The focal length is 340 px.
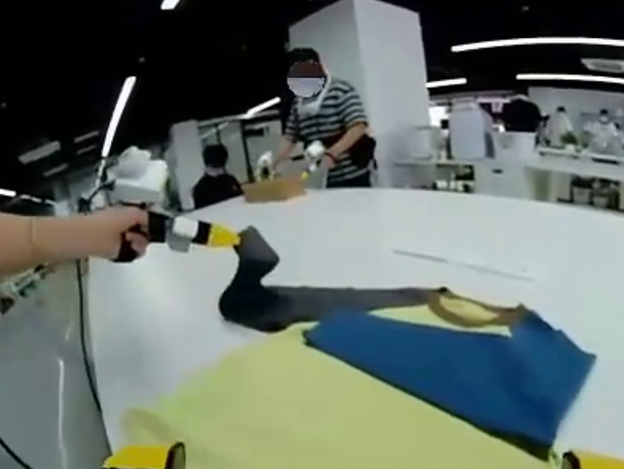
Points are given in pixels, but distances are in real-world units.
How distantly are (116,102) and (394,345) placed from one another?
5.156 meters

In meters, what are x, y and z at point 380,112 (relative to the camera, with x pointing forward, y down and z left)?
(2.996, -1.172, -0.596)

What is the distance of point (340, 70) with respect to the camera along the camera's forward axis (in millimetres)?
3109

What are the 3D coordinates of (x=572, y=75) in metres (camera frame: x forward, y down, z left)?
(3.766, -2.822, -3.891)

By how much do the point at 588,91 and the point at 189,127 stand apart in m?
6.452

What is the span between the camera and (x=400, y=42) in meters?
3.119

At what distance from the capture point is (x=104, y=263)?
46.50 inches

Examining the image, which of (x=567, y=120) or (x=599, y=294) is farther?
(x=567, y=120)

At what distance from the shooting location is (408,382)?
0.277 meters

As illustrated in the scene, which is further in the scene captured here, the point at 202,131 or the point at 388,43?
the point at 202,131

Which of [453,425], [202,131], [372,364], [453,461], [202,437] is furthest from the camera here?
[202,131]

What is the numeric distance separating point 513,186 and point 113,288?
2.423 metres

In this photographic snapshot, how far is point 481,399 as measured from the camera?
0.232 m

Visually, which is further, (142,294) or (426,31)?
(426,31)

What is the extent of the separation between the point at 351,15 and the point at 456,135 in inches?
64.06

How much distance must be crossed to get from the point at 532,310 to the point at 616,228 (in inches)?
21.24

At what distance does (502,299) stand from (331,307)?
0.236m

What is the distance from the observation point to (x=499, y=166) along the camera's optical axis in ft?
7.098

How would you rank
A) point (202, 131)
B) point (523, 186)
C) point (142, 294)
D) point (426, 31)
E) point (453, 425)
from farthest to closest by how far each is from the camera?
1. point (202, 131)
2. point (426, 31)
3. point (523, 186)
4. point (142, 294)
5. point (453, 425)

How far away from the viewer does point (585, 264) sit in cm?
43.5

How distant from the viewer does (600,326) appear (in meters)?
0.278

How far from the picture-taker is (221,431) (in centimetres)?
26.5

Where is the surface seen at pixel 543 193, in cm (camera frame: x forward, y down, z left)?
(232.1, -42.8, -188.8)
